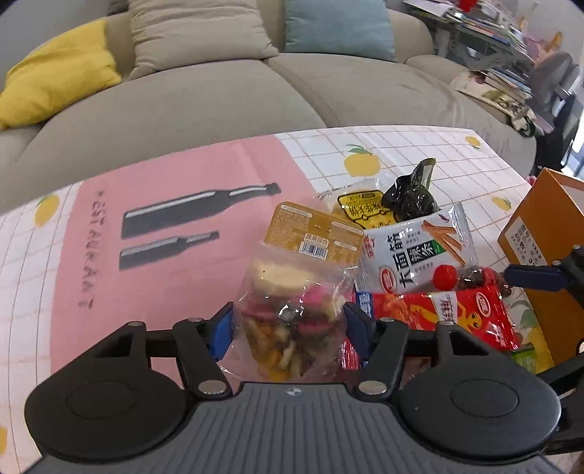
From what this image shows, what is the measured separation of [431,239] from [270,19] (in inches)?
38.49

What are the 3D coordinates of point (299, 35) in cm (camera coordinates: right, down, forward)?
(2.0, -72.5, 74.2)

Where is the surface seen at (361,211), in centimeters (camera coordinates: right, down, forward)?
(5.9, -2.8, 23.1)

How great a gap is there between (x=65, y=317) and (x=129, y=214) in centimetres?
13.0

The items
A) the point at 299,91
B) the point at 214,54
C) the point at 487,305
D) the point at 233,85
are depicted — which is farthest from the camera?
the point at 214,54

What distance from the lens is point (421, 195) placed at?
0.239 meters

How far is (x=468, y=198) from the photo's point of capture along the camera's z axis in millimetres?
319

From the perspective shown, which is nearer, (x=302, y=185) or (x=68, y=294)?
(x=68, y=294)

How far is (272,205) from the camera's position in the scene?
0.905 ft

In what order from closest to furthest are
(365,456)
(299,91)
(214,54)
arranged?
(365,456) → (299,91) → (214,54)

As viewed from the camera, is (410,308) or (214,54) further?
(214,54)

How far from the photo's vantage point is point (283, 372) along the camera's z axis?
0.130 m

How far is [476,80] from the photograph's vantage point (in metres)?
0.776

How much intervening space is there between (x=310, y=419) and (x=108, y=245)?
261 mm

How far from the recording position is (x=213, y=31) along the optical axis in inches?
23.22

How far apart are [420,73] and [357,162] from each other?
0.727 meters

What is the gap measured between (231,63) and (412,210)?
2.137ft

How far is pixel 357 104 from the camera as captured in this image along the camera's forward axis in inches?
19.56

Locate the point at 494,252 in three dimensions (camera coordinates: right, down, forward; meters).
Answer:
(0.235, 0.010, 0.257)

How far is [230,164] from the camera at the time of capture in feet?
1.049

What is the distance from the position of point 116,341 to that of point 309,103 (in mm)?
560

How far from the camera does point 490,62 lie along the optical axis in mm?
883
